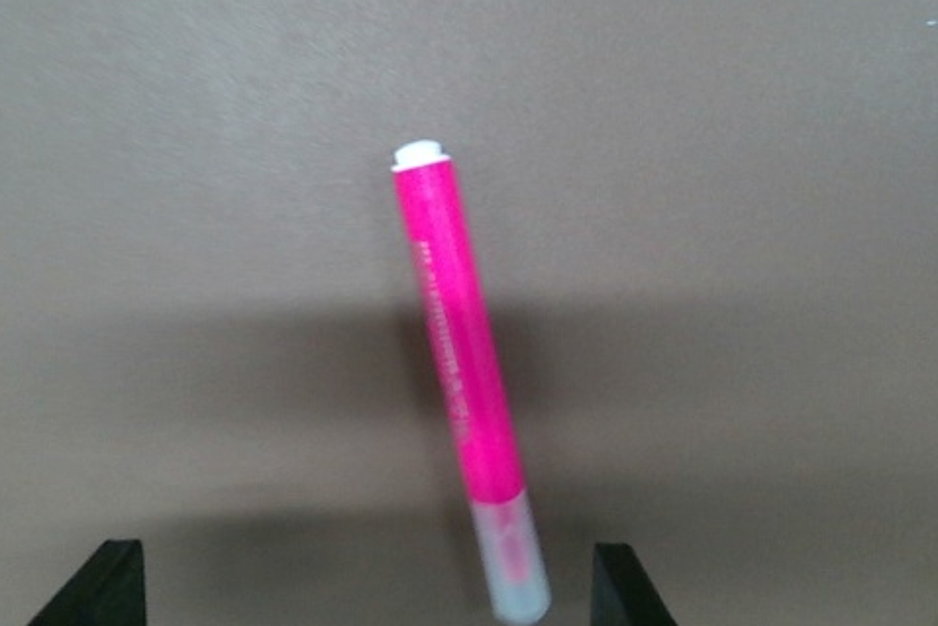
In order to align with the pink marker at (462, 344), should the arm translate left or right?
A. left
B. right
B
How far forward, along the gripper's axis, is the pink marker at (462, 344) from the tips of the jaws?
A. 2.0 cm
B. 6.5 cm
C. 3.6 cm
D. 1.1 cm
C
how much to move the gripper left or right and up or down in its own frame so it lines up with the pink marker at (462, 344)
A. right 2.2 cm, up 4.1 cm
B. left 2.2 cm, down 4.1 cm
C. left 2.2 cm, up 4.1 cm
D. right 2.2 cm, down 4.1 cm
A
